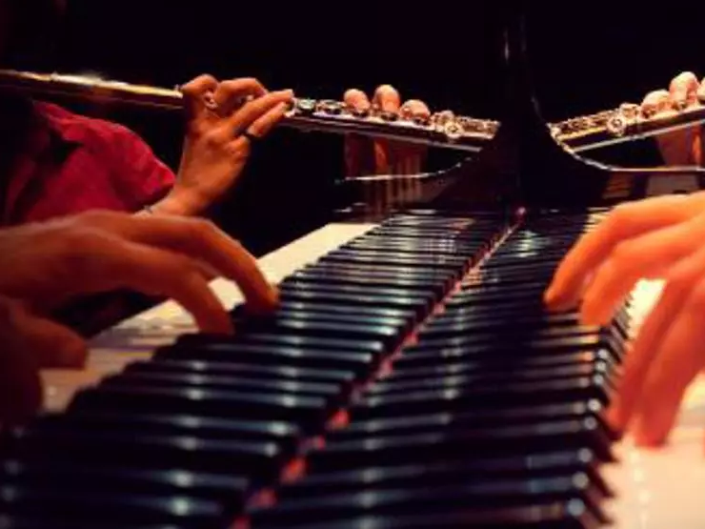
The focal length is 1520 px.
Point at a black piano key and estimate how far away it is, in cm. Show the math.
Position in the image: (435, 501)
Edge pixels: (251, 516), (596, 491)
Size in pixels = sqrt((596 - 251)^2 + (516 - 491)^2) = 346 px
Physical size: about 9.0 cm
Depth = focal length * physical size / size in pixels = 1520 * 9.0 / 346 = 39.5 cm
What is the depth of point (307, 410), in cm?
44.2
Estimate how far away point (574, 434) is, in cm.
42.7
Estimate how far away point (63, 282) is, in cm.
47.7
